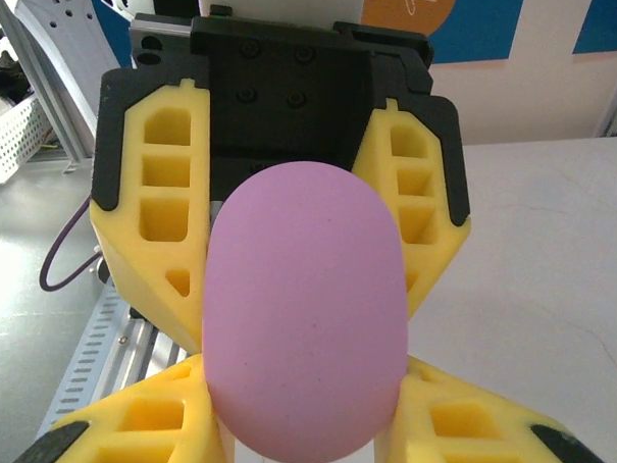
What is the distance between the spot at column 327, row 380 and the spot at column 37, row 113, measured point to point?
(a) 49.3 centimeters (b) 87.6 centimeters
b
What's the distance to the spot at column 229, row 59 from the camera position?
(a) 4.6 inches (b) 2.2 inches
a
